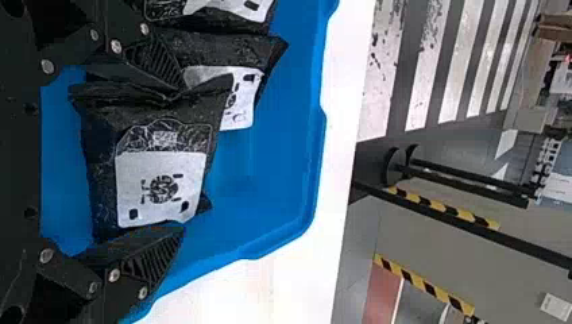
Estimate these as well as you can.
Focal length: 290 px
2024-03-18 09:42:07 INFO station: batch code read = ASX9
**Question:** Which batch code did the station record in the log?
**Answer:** The station recorded batch code ASX9.

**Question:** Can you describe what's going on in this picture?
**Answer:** A black gripper is positioned over a plastic bin holding dark packets with pale labels. The bin rests on a white surface, and the background, which appears sideways, shows an indoor work area with black bars and striped warning tape.

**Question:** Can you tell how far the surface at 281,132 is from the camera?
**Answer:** Its depth is about 0.278 meters.

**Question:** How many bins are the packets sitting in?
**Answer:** Just one.

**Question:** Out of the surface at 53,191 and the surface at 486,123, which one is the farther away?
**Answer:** That would be the surface at 486,123.

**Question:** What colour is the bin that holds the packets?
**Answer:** The bin is bright blue.

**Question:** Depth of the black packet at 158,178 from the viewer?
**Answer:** The depth is 0.199 meters.

